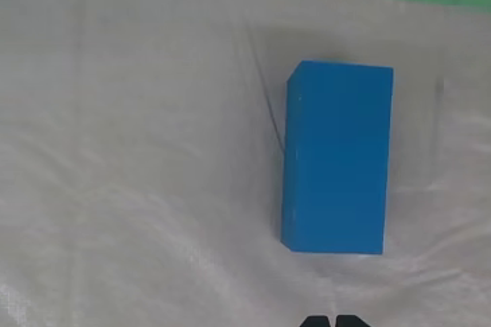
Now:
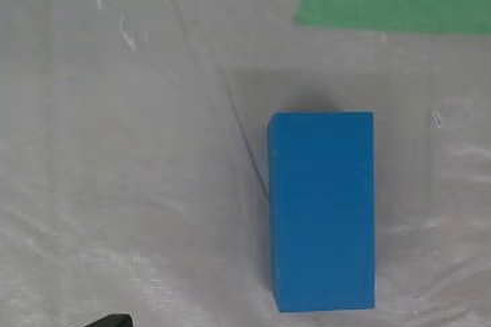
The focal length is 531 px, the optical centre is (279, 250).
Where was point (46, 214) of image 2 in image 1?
[68, 149]
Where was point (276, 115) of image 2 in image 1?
[302, 63]
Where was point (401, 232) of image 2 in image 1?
[406, 192]
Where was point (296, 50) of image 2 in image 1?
[320, 10]
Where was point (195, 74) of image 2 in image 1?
[223, 25]
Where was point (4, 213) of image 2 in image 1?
[26, 144]
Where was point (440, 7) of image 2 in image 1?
out of view
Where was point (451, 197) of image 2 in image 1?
[454, 163]
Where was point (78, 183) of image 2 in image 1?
[102, 121]
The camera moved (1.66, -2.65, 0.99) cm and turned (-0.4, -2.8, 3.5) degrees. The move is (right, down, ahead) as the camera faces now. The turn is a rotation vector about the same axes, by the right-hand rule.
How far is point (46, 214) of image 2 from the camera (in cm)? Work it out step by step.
Same point in image 1: (68, 149)
Lens distortion: small
Corrected for the turn = (68, 149) rotated by (0.4, 2.8, -3.5) degrees = (92, 159)
Parallax in y = 159 - 214 = -55 px
Pixels from centre = 159 - 250 = -91 px
Depth = (focal length × move down - pixels from centre × move ahead) / parallax = (531 × (-2.65) - (-91) × 0.99) / (-55) = (-1407.15 - (-90.09)) / (-55) = -1317.06 / (-55) = 23.9 cm
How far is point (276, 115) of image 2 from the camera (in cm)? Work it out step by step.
Same point in image 1: (302, 63)
Lens distortion: small
Corrected for the turn = (302, 63) rotated by (0.4, 2.8, -3.5) degrees = (316, 56)
Parallax in y = 56 - 115 = -59 px
Pixels from centre = 56 - 250 = -194 px
Depth = (focal length × move down - pixels from centre × move ahead) / parallax = (531 × (-2.65) - (-194) × 0.99) / (-59) = (-1407.15 - (-192.06)) / (-59) = -1215.09 / (-59) = 20.6 cm
